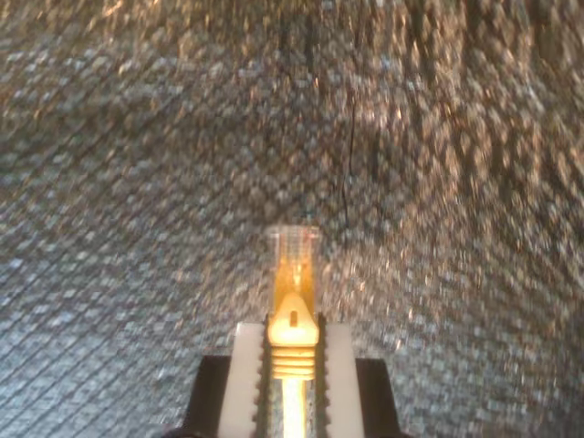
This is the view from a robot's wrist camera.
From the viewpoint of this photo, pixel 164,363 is 11.0 in away.
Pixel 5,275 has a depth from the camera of 10.6 in.
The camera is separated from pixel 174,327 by 10.8 in.
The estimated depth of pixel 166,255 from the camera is 10.6 in.
